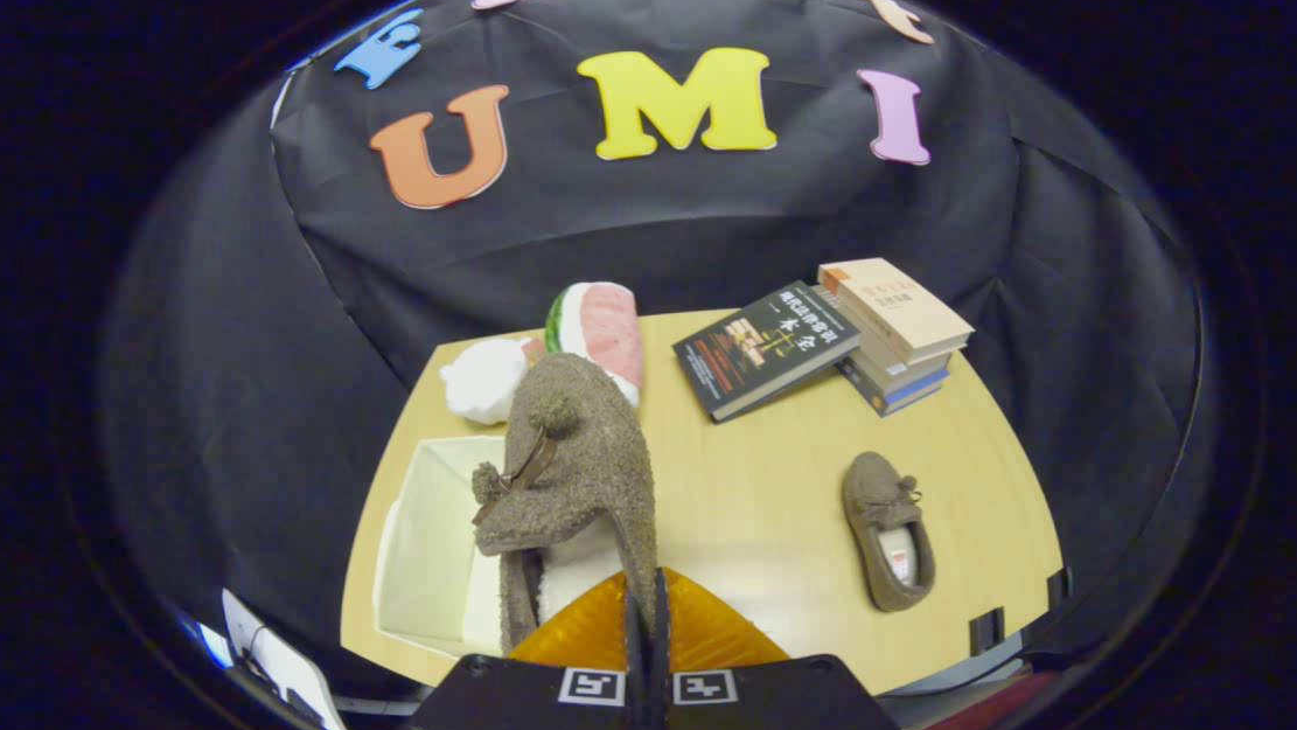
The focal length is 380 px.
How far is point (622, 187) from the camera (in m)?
0.635
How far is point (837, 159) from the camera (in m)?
0.553
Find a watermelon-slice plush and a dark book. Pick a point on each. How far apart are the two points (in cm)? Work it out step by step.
Watermelon-slice plush: pixel (591, 332), depth ≈ 54.1 cm
Dark book: pixel (783, 338), depth ≈ 54.5 cm
Offset across the image ≈ 29.0 cm
Depth offset = 54.5 − 54.1 = 0.4 cm
Total distance = √(offset across the image² + depth offset²) = √(29.0² + 0.4²) = 29.0 cm
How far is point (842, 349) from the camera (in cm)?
50.9
